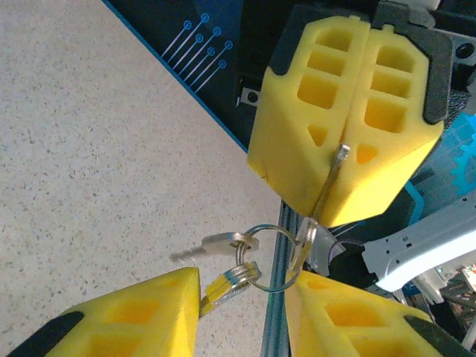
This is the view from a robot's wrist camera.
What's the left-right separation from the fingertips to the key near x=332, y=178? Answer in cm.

2.1 cm right.

